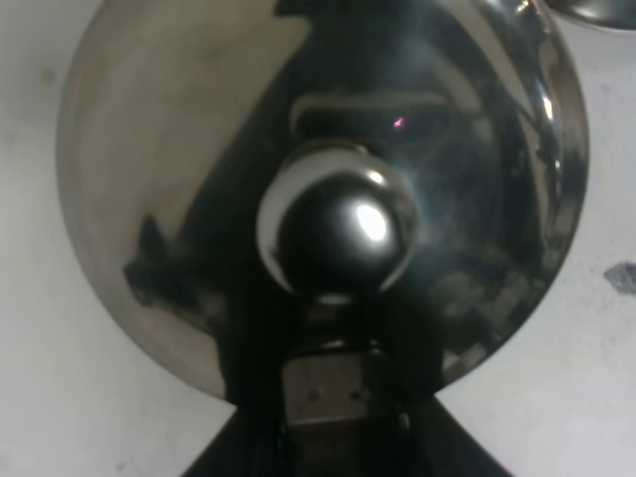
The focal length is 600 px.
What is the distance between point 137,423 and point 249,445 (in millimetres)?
107

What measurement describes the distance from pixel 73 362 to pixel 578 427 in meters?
0.148

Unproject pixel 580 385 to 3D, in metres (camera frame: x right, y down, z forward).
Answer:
(0.071, 0.040, 0.168)

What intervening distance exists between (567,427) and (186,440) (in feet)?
0.360

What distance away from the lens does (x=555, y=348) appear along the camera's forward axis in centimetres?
16.8

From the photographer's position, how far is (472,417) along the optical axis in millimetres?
172

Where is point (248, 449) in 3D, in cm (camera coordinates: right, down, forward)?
(-1.1, 3.0, 8.8)

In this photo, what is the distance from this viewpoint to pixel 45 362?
18.5 cm

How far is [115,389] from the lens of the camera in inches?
7.19

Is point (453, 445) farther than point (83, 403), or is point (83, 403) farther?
point (83, 403)

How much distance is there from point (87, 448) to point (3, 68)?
11.6cm

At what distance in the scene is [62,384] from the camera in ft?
0.605

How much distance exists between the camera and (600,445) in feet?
0.549

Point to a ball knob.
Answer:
(338,234)

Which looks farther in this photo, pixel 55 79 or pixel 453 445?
pixel 55 79

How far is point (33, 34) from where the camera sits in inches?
6.96

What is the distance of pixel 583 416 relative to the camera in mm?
168
